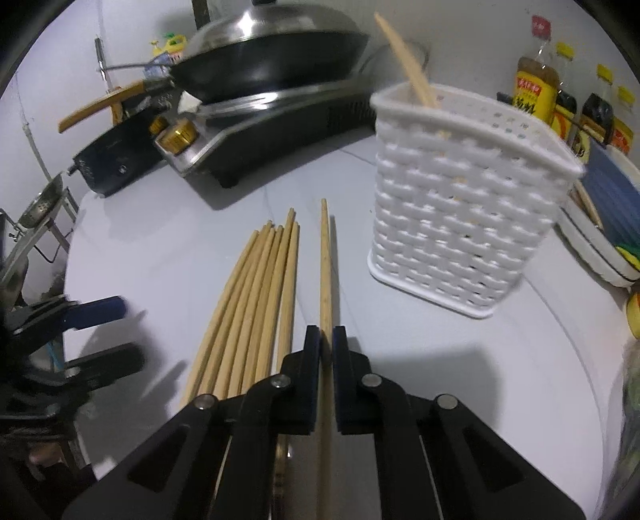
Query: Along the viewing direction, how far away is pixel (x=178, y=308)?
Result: Somewhere near 16.7cm.
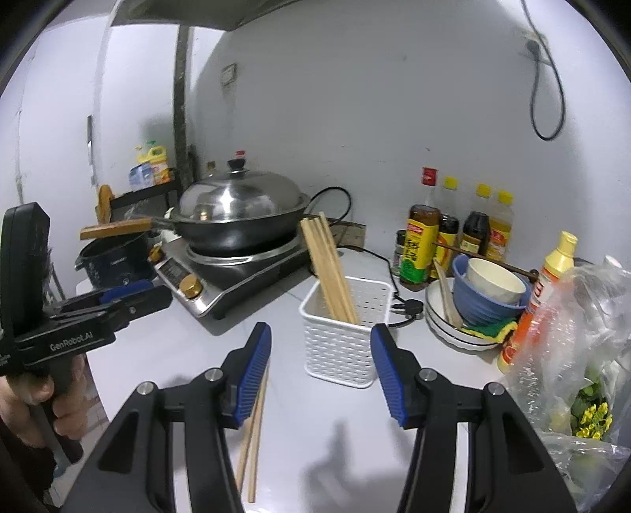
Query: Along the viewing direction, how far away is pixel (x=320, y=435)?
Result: Somewhere near 23.8cm.
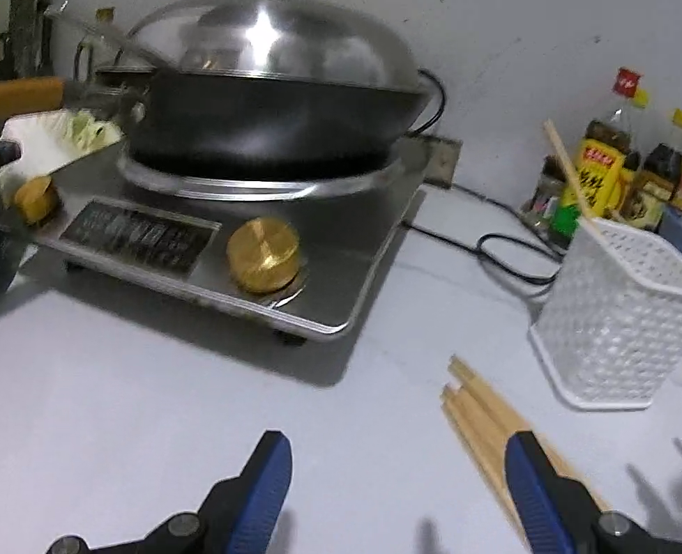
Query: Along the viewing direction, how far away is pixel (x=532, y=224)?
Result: Somewhere near 55.4cm.
